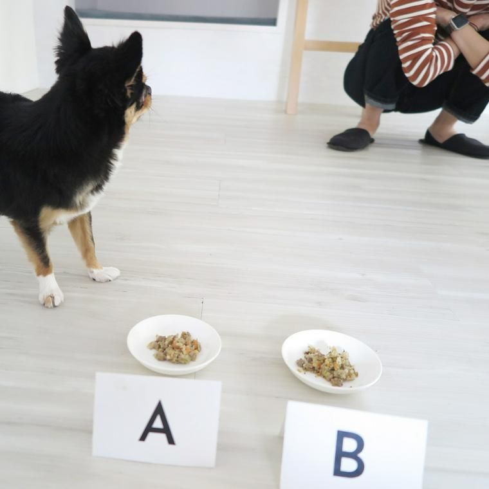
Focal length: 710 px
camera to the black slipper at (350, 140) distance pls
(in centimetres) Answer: 247.2
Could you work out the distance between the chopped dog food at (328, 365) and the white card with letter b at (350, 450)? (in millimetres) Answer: 209
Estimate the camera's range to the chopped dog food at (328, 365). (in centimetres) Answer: 116.3
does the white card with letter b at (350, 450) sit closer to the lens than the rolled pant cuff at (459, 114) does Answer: yes
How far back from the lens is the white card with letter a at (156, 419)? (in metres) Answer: 1.000
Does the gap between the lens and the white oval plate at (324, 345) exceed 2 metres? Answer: no
